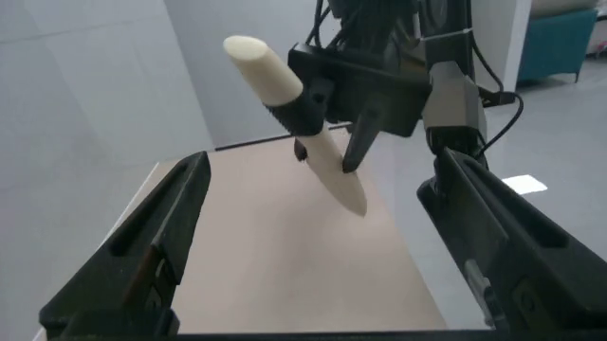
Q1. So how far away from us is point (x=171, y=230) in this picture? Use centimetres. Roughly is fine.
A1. 9

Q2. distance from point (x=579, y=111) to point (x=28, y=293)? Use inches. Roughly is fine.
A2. 142

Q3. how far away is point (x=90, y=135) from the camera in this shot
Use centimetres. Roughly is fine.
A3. 69

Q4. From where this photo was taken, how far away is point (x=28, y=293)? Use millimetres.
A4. 484

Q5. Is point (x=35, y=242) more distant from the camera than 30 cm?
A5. Yes

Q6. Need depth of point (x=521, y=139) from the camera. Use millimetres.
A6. 2337

